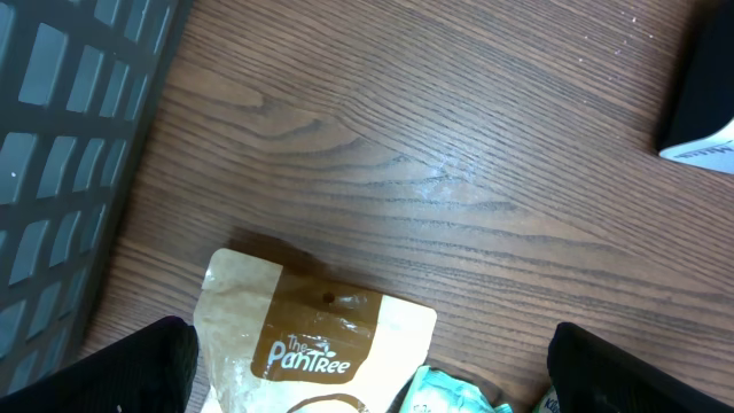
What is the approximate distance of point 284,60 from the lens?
24.1cm

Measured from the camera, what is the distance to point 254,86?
9.51 inches

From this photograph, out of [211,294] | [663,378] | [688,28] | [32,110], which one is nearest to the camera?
[663,378]

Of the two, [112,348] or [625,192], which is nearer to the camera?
[112,348]

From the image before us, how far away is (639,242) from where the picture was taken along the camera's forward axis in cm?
26.9

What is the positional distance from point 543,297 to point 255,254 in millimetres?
207

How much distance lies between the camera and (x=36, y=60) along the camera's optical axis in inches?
4.75

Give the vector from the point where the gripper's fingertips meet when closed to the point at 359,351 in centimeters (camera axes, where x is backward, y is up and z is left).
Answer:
(-14.2, -5.8, 0.5)

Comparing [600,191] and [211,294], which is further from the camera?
[600,191]

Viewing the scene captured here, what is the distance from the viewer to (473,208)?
0.259 metres

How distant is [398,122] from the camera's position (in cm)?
25.0

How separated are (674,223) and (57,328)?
39.7 centimetres

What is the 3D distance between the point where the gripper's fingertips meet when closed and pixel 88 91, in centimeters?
14.9

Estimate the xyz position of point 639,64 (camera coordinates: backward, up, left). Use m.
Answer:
(-0.255, 0.099, -0.187)

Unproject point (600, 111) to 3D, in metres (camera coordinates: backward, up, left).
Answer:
(-0.257, 0.066, -0.161)

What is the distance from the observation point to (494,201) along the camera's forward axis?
259 millimetres

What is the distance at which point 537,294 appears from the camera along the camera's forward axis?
268 mm

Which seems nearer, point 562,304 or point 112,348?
point 112,348

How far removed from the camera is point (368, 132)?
24.9 centimetres

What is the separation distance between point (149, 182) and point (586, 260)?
307 millimetres

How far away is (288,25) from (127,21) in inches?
4.02

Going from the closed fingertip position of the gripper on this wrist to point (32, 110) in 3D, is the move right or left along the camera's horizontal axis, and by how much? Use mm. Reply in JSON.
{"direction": "left", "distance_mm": 114}

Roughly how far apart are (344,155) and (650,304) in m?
0.251

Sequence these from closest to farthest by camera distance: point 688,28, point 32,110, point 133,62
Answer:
point 32,110 < point 133,62 < point 688,28

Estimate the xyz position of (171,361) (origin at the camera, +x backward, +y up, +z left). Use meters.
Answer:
(-0.088, -0.037, 0.047)

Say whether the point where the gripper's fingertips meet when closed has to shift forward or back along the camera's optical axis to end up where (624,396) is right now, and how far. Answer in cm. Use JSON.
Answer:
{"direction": "back", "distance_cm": 2.6}
